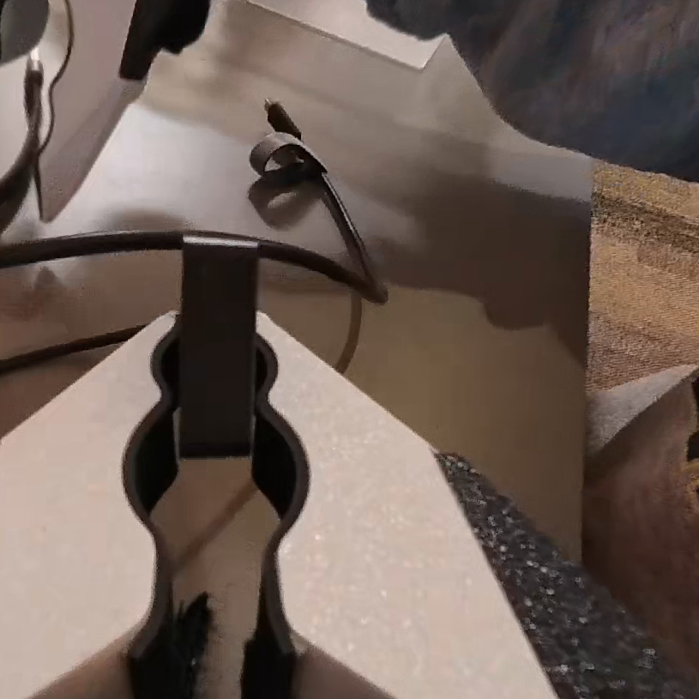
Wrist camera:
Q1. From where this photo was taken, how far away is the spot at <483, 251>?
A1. 13.4 in

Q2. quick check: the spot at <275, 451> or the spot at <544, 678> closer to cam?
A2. the spot at <544, 678>

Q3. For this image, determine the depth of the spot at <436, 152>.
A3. 15.2 in

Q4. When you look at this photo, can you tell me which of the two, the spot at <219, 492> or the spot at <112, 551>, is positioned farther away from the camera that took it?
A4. the spot at <219, 492>

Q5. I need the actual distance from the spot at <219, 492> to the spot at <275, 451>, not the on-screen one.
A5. 4.8 in

